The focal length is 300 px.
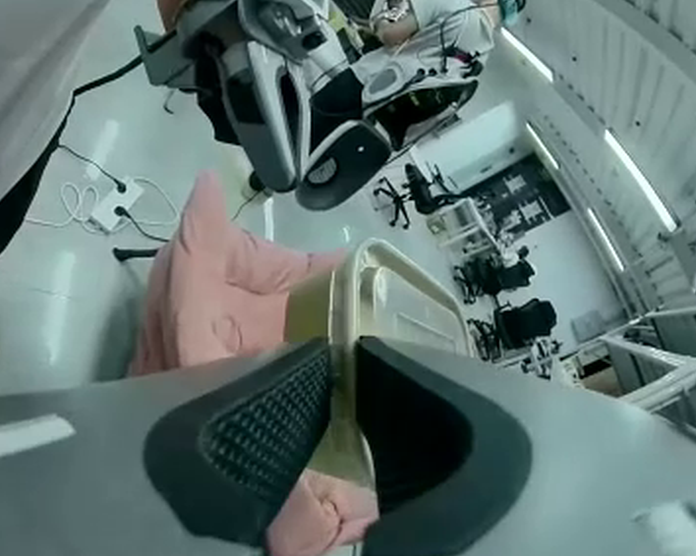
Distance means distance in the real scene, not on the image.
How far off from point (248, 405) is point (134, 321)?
112.3cm

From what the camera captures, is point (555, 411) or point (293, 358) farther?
point (293, 358)

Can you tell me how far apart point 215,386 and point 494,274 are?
199.58 inches

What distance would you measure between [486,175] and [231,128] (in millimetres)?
5935

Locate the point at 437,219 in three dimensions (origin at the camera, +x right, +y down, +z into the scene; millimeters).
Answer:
(1418, -890, 4528)

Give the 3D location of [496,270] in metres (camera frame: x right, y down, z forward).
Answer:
(2.364, -0.043, 4.547)

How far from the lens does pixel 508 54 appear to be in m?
3.667

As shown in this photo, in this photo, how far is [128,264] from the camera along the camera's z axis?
96.4 cm

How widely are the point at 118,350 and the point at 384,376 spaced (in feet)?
3.579

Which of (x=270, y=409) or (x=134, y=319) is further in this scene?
(x=134, y=319)

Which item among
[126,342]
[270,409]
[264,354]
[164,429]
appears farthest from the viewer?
[126,342]

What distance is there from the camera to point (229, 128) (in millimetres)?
216

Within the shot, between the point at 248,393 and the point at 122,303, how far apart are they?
1.128 metres

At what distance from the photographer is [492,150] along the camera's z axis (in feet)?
16.084

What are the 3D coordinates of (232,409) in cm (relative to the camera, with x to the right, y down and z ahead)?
(-2.6, 3.2, 6.8)

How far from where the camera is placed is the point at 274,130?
17.3 centimetres

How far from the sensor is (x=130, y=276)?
962 millimetres

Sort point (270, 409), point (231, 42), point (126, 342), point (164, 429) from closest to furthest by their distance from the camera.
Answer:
point (164, 429) < point (270, 409) < point (231, 42) < point (126, 342)

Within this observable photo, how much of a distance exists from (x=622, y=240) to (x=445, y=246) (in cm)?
271.0

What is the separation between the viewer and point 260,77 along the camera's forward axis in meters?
0.157

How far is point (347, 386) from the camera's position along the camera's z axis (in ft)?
0.392

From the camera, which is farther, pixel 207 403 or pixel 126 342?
pixel 126 342

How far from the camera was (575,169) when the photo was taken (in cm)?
390.6
